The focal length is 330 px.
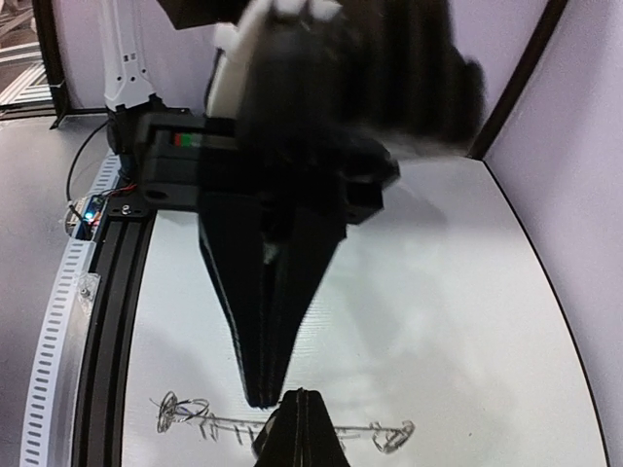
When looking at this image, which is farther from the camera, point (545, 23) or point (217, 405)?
point (545, 23)

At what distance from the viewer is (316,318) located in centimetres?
41.2

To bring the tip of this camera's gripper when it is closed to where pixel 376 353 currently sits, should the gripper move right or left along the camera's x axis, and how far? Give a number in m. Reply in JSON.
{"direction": "right", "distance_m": 0.091}

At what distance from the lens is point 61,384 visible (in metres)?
0.288

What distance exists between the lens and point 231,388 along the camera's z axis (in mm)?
337

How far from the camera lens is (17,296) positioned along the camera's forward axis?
333 millimetres

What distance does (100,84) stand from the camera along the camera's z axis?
564 mm

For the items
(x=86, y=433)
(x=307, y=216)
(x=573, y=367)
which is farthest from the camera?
(x=573, y=367)

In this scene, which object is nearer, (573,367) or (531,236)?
(573,367)

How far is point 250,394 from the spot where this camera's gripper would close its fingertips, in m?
0.027

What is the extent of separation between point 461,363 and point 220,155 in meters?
0.434

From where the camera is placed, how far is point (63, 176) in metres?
0.477

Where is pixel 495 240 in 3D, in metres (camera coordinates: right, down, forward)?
(0.374, 0.013, 0.572)

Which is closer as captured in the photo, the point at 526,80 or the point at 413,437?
the point at 413,437

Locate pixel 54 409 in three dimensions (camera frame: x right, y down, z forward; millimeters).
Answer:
(-279, 197, 268)

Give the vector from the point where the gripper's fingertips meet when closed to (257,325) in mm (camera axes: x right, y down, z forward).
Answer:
(-15, -22, 12)

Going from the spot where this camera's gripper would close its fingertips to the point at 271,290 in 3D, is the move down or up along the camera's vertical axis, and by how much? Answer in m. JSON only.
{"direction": "up", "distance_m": 0.033}

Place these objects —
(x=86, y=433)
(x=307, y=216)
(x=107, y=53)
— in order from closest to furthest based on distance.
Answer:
(x=307, y=216), (x=86, y=433), (x=107, y=53)

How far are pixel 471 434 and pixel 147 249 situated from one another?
0.497m

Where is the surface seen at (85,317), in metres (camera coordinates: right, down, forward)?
(-0.271, 0.104, 0.346)

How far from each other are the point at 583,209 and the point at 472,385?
0.406 m

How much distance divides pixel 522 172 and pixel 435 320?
1.524ft

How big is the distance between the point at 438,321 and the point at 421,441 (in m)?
0.173

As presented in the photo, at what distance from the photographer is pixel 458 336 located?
16.79 inches

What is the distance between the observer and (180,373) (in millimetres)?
336

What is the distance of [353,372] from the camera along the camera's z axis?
372 millimetres

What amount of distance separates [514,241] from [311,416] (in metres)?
0.664
